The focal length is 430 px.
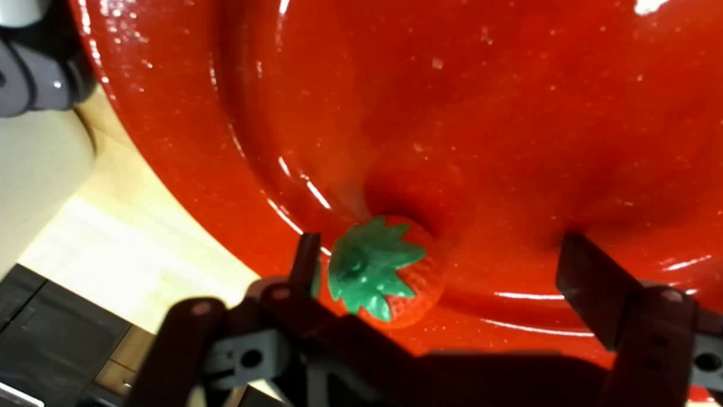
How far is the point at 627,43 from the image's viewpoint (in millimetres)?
105

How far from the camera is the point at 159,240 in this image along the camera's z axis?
0.26 m

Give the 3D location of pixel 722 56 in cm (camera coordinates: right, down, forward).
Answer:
(8.4, -3.4, 10.1)

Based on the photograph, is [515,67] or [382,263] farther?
[382,263]

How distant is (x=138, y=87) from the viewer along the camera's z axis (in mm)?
140

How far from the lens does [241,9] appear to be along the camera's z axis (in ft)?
0.41

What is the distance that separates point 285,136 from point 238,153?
19 mm

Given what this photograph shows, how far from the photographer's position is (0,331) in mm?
2069

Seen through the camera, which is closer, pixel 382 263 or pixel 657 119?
pixel 657 119

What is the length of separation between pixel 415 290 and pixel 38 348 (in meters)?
2.56

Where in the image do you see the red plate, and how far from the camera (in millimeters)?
(514, 107), 126 millimeters

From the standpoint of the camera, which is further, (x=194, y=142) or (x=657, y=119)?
(x=194, y=142)

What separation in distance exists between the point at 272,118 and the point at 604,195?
0.11 metres

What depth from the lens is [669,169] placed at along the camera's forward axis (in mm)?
125

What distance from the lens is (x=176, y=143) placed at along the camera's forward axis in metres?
0.16

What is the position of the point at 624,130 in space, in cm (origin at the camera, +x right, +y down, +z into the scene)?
(7.3, -2.0, 12.1)

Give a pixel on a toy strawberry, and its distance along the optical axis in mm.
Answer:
(417, 291), 155 mm

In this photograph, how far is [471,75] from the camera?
12.2cm

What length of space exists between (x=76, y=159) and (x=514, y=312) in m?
0.20
